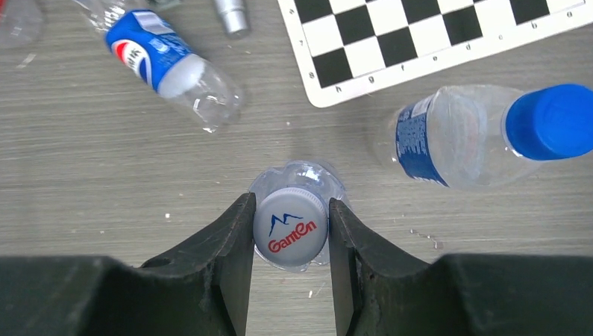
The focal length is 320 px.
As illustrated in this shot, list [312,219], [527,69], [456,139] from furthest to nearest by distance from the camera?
1. [527,69]
2. [456,139]
3. [312,219]

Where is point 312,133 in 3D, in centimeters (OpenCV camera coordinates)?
(1.8, -3.9, 36.0)

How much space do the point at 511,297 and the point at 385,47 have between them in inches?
14.20

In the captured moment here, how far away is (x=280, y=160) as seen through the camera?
362 mm

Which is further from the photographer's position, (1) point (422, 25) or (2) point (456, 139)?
(1) point (422, 25)

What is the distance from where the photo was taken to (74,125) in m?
0.370

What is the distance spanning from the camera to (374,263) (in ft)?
0.243

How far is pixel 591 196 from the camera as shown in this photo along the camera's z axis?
1.151ft

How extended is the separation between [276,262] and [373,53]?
0.947ft

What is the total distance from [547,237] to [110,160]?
0.501m

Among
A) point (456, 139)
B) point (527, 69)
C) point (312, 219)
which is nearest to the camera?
point (312, 219)

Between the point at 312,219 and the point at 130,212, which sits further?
the point at 130,212

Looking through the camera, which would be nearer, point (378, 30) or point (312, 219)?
point (312, 219)

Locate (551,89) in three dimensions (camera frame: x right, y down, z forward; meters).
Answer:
(0.101, -0.031, 0.126)

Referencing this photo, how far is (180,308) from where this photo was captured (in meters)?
0.054

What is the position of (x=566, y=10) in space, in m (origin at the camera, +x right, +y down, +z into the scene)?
(0.292, -0.171, 0.344)

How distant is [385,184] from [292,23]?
0.674ft

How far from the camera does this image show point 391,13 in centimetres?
35.1

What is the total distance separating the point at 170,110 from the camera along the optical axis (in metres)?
0.365

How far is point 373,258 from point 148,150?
0.348 m

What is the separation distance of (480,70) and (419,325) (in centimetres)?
38.1

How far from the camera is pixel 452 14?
348 mm

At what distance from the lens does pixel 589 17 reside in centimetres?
34.4
